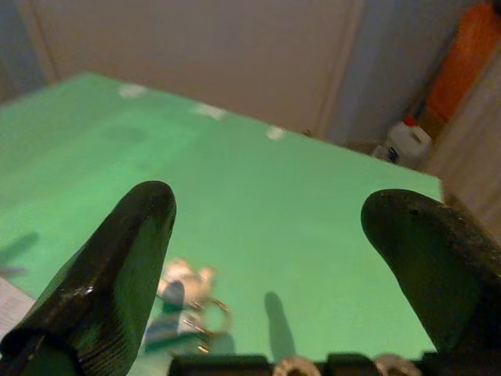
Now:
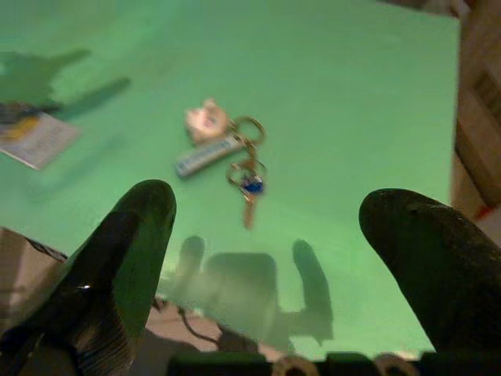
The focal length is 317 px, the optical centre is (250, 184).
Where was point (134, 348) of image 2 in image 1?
on the gripper
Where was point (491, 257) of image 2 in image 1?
on the gripper
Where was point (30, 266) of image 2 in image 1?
out of view
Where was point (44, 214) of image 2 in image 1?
out of view
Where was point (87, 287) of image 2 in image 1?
on the gripper
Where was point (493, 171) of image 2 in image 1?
hidden
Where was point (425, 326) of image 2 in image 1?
on the gripper
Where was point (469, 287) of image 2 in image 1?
on the gripper
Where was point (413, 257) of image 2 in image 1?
on the gripper
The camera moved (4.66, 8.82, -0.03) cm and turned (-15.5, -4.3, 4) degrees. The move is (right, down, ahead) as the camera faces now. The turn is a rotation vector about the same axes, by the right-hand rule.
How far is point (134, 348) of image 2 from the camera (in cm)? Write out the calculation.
Same point in image 1: it moves with the camera, so can't triangulate
Estimated depth ≈ 7.3 cm
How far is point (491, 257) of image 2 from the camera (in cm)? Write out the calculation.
Same point in image 1: it moves with the camera, so can't triangulate
Estimated depth ≈ 6.3 cm
